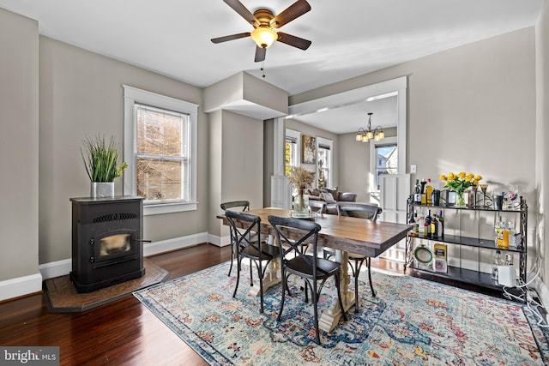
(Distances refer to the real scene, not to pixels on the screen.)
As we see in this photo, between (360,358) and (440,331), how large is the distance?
2.54ft

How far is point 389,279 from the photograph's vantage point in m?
2.90

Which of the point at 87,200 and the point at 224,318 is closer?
the point at 224,318

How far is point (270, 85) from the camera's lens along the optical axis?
434 cm

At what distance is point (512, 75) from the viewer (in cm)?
279

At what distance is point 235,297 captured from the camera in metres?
2.43

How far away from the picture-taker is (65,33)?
2830mm

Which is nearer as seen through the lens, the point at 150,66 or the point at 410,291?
the point at 410,291

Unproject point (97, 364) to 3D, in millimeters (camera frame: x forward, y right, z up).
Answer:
(1574, -1119, -1148)

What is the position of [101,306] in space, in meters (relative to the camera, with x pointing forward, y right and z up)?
(2.29, -1.59, -1.13)

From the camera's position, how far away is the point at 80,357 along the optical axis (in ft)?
5.35

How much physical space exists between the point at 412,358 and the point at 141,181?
3.77m

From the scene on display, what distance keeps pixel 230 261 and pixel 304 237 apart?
2.05 meters

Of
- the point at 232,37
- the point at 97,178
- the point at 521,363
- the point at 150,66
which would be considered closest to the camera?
the point at 521,363

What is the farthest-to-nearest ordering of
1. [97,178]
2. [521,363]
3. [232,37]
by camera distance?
1. [97,178]
2. [232,37]
3. [521,363]

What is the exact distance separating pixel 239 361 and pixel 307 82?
403 cm

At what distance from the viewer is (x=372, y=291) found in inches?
97.7

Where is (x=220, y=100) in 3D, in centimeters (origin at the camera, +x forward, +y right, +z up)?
(414, -89, 137)

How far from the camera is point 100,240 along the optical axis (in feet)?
8.70

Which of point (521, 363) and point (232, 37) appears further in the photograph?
point (232, 37)

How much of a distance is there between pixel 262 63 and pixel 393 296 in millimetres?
3336

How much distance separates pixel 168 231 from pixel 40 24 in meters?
2.92

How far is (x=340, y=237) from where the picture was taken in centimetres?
179
